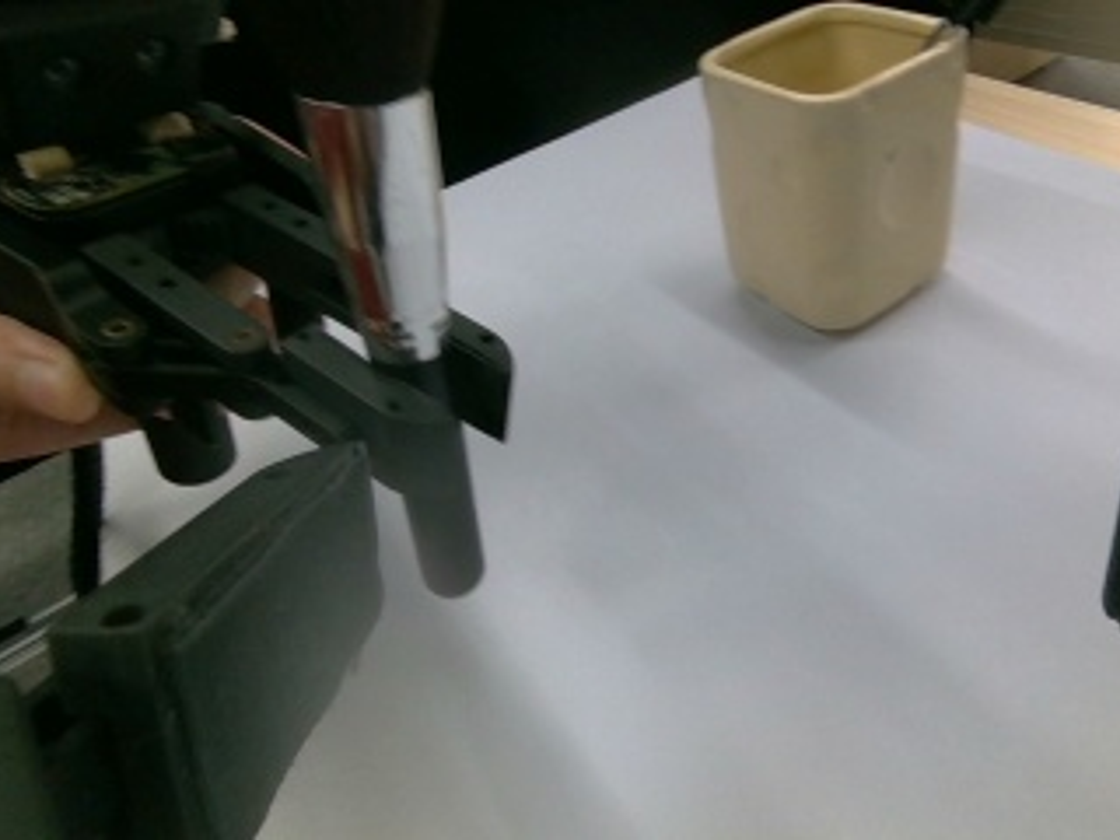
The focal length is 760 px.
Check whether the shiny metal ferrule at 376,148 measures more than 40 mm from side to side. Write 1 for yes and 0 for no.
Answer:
0
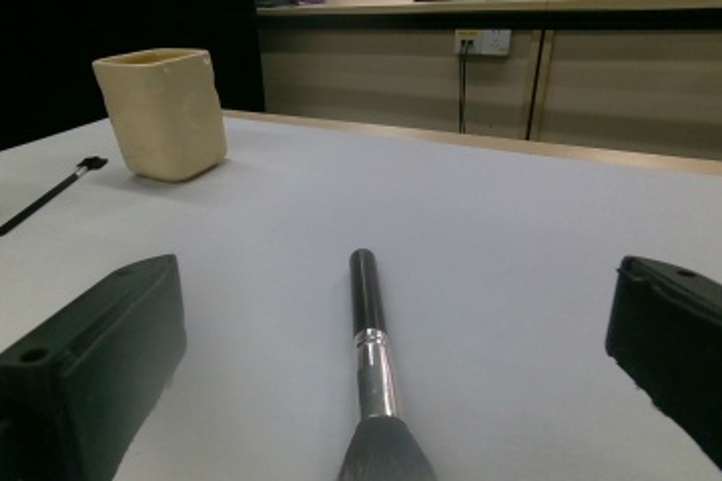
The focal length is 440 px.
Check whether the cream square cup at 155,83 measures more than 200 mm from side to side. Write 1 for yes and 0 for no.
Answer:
0
